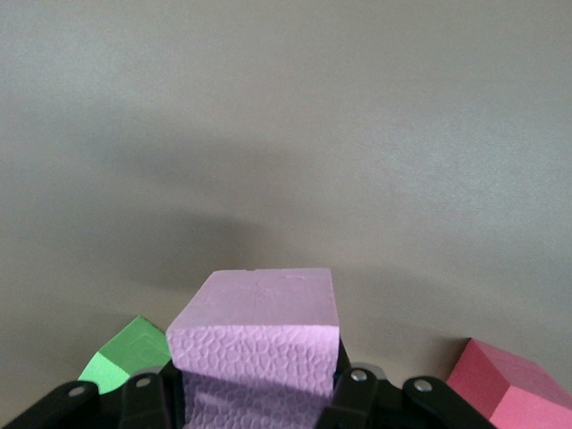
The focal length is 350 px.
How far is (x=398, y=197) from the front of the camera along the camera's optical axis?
0.888ft

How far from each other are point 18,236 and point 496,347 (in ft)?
1.388

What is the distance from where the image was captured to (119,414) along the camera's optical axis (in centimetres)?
10.3

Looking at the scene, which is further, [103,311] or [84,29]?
[103,311]

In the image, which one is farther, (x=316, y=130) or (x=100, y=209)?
(x=100, y=209)

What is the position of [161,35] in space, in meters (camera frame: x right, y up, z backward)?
(-0.098, 0.140, -0.265)

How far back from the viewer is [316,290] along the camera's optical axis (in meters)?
0.145

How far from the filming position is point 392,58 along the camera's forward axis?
0.834ft

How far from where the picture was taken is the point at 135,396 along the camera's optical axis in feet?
0.344

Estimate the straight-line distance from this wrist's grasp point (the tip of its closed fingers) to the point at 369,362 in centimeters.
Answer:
16.8

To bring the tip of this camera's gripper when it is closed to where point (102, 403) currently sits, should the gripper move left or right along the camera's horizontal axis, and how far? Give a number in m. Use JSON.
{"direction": "left", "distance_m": 0.046}

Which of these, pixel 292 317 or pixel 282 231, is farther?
pixel 282 231

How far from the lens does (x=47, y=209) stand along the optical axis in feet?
0.977

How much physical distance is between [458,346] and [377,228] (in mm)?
122

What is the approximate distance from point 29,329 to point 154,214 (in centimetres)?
17.0

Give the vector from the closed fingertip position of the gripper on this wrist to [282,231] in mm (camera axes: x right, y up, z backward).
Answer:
(7, 47, -120)

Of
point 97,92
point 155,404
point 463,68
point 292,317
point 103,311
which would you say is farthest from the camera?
point 103,311

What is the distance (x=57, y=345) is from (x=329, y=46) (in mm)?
354

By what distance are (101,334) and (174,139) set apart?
0.627 ft

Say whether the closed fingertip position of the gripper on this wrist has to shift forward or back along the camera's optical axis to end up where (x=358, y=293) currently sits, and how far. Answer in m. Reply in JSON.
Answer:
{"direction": "forward", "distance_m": 0.123}

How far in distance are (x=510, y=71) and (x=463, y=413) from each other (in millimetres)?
250

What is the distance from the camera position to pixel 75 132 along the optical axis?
28.4cm

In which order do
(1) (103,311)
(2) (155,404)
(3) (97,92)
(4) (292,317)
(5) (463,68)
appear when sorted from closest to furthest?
1. (2) (155,404)
2. (4) (292,317)
3. (5) (463,68)
4. (3) (97,92)
5. (1) (103,311)

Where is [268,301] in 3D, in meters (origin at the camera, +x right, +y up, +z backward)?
(-0.008, -0.033, -0.134)

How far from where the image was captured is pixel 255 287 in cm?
15.1

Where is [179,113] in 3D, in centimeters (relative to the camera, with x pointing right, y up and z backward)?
(-8.7, 8.1, -27.4)

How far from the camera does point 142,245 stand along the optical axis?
0.296 meters
